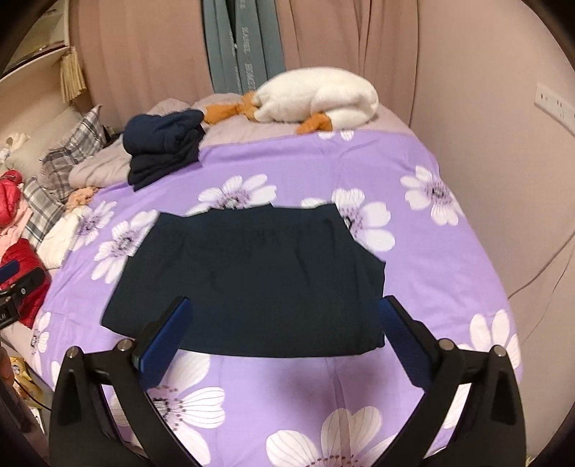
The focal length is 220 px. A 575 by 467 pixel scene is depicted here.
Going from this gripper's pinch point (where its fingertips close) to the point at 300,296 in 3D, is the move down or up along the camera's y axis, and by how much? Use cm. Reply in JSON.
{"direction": "down", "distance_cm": 6.6}

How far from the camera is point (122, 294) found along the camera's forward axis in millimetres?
370

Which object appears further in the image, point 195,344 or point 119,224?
point 119,224

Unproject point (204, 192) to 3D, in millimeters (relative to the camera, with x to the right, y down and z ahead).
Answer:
(-242, -122, 596)

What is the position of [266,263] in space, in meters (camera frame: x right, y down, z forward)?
(-0.040, 0.053, 0.403)

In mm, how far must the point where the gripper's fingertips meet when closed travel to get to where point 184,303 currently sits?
62

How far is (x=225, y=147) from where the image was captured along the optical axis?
26.18 inches

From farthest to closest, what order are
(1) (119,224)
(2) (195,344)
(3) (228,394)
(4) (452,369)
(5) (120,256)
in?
(1) (119,224) → (5) (120,256) → (2) (195,344) → (3) (228,394) → (4) (452,369)

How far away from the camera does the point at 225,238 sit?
45.6 cm

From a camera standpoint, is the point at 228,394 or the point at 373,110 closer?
the point at 228,394

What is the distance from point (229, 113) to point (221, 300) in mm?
857

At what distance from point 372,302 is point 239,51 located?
1392mm

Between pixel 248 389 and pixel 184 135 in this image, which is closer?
pixel 248 389

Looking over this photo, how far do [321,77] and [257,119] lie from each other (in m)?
0.291

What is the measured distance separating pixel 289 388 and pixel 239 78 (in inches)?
57.58

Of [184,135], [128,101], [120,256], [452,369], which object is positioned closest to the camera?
[452,369]

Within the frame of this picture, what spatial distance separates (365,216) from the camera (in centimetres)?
48.0

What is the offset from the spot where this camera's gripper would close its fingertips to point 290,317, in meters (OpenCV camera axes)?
(0.002, 0.095, 0.202)

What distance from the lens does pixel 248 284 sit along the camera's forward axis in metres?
0.376

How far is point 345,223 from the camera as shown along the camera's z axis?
0.474 meters

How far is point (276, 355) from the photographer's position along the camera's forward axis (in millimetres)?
292

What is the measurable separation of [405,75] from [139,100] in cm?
173.8

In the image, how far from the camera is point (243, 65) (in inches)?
39.53

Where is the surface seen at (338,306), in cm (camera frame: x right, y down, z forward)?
(8.2, 11.8, 33.8)

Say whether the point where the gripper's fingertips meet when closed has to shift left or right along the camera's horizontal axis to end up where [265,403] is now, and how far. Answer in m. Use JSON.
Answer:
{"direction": "left", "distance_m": 0.034}

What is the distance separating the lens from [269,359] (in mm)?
293

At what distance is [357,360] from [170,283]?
36.6 centimetres
